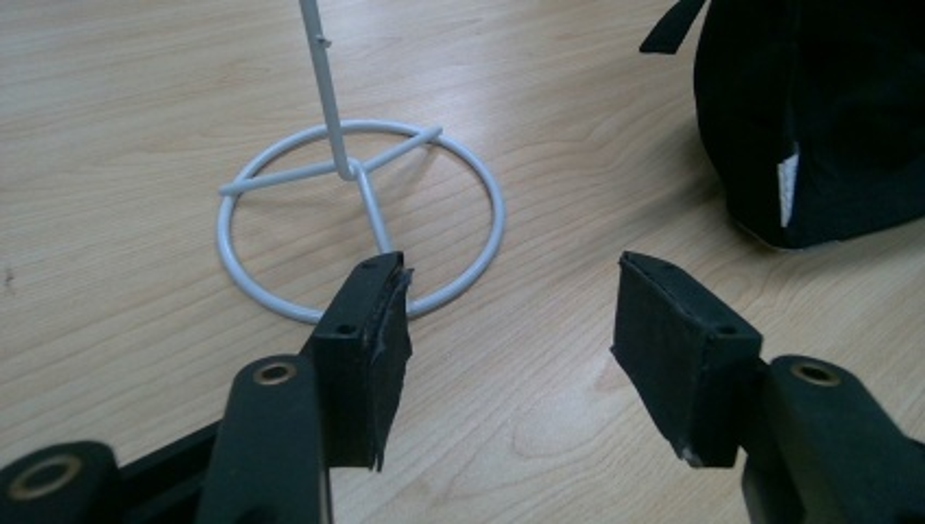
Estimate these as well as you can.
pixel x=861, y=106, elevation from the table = 2.6 in.
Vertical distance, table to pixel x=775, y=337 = 0.0 in.
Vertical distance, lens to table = 6.7 in.
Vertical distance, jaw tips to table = 3.1 in.
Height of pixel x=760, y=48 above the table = 3.2 in.
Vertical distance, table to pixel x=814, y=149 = 1.8 in.
